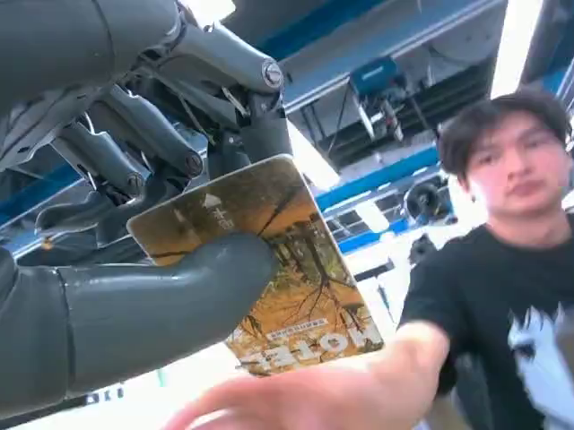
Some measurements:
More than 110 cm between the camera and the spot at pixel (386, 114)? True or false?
True.

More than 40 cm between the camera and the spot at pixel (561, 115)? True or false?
True.

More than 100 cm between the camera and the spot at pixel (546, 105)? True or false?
False.

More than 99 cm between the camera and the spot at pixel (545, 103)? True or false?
False.

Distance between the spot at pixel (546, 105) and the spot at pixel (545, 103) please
I'd say 0.003 m.

